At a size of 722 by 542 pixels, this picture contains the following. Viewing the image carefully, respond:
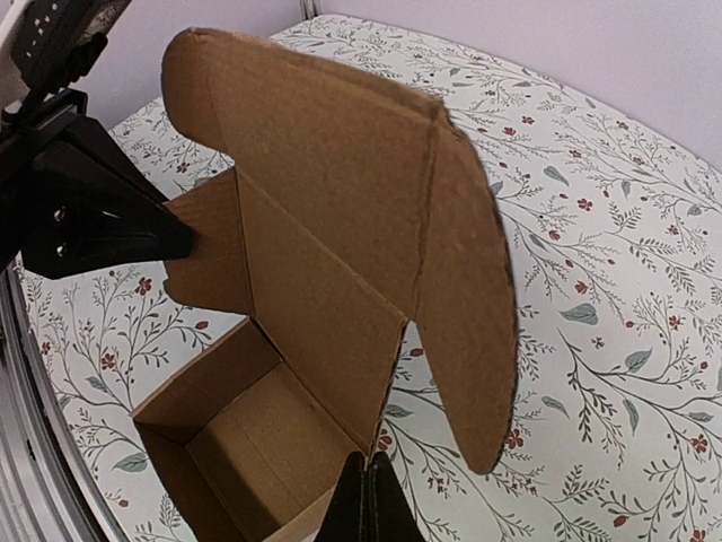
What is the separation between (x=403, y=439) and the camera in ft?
0.756

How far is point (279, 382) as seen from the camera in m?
0.252

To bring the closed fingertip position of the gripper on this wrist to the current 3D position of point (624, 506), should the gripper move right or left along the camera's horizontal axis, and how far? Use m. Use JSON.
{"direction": "right", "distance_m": 0.175}

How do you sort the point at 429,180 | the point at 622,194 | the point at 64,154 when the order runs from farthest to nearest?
the point at 622,194 > the point at 64,154 > the point at 429,180

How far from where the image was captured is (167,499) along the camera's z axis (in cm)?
21.0

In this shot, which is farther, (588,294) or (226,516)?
(588,294)

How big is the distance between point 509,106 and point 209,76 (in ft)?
1.370

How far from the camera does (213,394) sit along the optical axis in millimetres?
231

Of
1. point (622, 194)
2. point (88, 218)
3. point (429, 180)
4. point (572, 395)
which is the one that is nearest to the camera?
point (429, 180)

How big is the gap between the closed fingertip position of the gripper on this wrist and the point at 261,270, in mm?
105

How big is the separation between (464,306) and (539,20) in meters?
0.557

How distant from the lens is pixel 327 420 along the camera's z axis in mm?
236

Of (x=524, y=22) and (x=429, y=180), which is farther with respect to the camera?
(x=524, y=22)

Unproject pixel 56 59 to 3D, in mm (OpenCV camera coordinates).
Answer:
(-102, -70, 87)

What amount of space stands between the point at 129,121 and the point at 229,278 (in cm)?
49.8

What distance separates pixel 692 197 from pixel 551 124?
0.647 feet

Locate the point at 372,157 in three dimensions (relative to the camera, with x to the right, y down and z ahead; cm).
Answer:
(0.2, -2.1, 7.1)

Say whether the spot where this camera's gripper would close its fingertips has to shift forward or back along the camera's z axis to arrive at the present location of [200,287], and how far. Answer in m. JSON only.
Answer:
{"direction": "forward", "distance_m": 0.090}

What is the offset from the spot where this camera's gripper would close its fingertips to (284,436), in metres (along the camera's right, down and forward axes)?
(-0.052, 0.057, 0.138)

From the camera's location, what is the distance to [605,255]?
11.69 inches

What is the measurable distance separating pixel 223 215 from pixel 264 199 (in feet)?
0.137

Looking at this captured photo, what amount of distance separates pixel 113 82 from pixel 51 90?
0.551 metres

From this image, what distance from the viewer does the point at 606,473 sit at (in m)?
0.198

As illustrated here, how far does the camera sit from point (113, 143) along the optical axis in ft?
0.466

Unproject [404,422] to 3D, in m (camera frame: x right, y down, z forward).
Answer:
(0.027, 0.101, 0.237)

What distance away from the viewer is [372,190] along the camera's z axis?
0.076 metres
